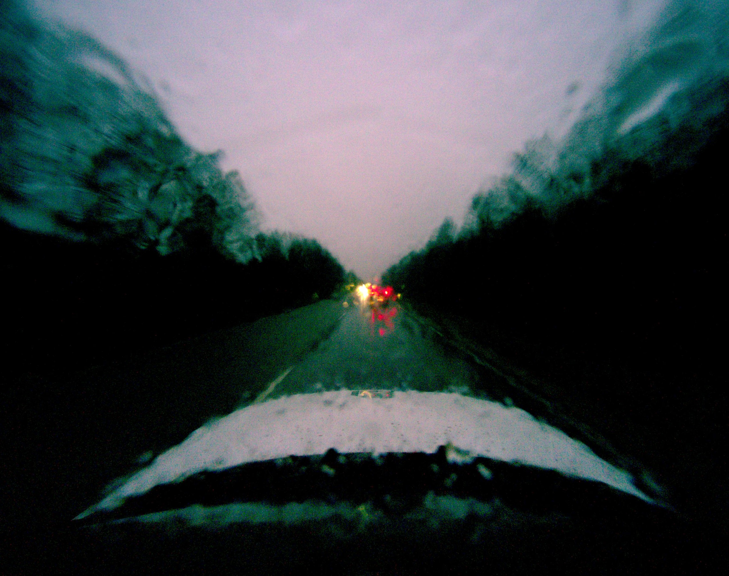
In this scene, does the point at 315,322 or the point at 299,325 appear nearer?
the point at 299,325

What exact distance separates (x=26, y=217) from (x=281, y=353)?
961 centimetres

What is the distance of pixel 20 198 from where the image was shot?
308 inches

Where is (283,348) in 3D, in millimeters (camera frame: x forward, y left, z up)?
(6891, 2165, -1560)

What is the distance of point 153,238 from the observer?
1318cm

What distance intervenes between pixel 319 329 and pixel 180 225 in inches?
456

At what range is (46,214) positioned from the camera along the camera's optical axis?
31.0 ft

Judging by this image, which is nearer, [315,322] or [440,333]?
[440,333]

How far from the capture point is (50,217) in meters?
10.1

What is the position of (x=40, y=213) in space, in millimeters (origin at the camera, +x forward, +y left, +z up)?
(8686, 10490, 2282)

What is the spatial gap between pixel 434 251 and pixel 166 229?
38.0 m

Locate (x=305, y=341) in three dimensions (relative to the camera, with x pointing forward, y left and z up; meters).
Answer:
(7.76, 1.84, -1.55)

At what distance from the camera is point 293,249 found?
43068 mm

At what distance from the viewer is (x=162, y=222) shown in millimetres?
14495

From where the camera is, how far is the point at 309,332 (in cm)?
947

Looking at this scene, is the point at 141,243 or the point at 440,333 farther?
the point at 141,243

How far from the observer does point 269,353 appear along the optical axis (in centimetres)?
652

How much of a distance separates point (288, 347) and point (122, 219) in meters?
10.5

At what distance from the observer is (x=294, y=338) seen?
8.17 metres

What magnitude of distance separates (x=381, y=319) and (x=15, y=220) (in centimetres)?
1901

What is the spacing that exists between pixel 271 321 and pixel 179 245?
24.5 feet

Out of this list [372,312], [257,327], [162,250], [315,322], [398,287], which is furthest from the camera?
[398,287]

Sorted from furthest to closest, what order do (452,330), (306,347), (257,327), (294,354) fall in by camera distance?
(257,327) > (452,330) > (306,347) > (294,354)
